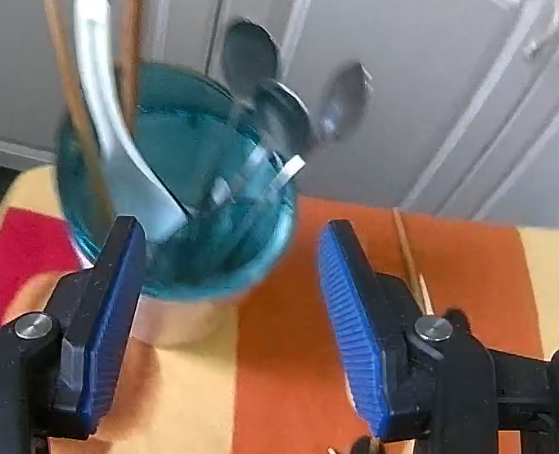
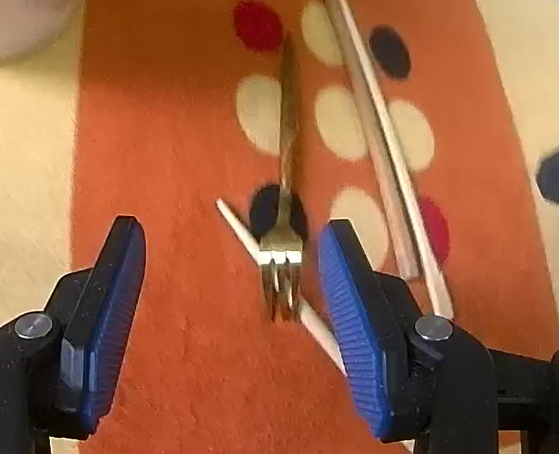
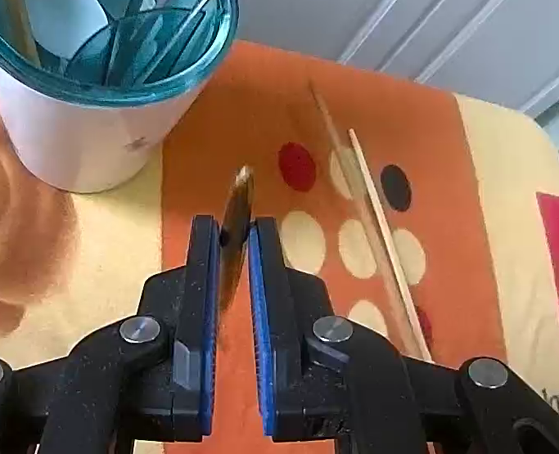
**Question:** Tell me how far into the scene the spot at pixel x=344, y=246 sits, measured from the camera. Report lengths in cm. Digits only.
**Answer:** 33.0

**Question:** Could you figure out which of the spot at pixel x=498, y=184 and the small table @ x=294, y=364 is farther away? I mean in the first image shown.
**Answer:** spot at pixel x=498, y=184

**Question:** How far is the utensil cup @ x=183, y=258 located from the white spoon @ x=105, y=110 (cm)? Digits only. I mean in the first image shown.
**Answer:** 9.6

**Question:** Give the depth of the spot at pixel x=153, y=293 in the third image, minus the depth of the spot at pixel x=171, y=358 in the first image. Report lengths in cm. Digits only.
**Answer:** -22.0

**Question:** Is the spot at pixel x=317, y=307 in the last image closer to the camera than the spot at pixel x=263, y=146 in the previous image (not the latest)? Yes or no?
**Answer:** Yes

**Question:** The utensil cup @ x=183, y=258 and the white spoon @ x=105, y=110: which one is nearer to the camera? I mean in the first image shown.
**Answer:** white spoon

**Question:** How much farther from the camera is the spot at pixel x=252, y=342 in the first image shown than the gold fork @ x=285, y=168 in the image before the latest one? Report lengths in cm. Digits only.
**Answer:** 10.7

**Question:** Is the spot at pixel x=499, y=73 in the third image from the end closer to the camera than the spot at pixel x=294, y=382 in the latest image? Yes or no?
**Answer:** No

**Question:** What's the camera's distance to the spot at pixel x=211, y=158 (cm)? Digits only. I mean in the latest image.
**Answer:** 31.3

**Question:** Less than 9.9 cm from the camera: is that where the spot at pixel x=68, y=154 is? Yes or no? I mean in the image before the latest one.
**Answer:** No

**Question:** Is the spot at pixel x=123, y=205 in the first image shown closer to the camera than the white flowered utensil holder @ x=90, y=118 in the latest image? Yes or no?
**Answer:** No

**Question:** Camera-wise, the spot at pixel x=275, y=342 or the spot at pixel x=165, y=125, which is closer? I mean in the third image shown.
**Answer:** spot at pixel x=275, y=342

